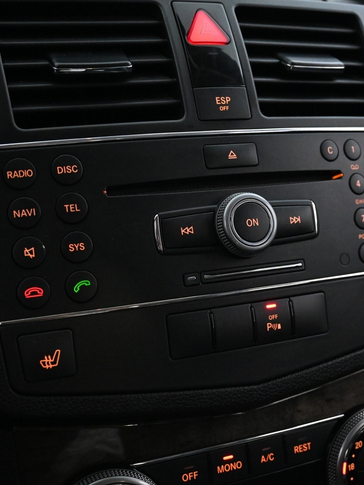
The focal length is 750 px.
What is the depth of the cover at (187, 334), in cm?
35.1
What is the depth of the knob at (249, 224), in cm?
35.2
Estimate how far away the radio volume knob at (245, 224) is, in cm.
35.2
